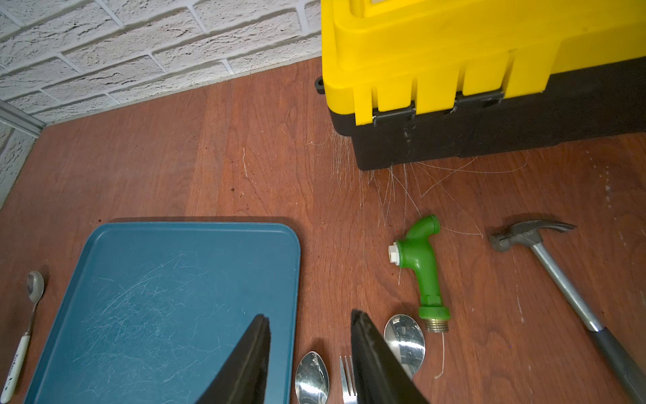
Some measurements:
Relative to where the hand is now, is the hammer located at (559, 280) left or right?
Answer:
Right.
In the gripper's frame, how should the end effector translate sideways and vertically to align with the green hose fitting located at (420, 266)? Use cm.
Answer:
Right by 10.3 centimeters and down by 6.5 centimeters.
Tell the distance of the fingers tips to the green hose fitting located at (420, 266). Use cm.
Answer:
16.3 centimeters.
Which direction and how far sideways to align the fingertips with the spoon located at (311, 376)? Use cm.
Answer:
Left by 0.3 centimeters.
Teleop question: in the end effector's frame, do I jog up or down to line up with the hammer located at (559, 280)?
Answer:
Down.
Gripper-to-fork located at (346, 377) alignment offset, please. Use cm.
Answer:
Right by 3.2 centimeters and down by 16.0 centimeters.
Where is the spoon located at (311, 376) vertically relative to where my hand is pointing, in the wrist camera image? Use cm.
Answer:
Down by 15.5 centimeters.
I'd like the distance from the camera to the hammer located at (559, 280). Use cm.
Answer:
19.9 centimeters.
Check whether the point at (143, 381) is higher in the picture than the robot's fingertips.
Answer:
No.
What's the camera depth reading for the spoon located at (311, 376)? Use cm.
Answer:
22.1 centimeters.
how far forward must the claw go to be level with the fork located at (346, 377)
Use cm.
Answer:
6.5 centimeters.
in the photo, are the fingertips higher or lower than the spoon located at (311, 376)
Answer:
Higher.
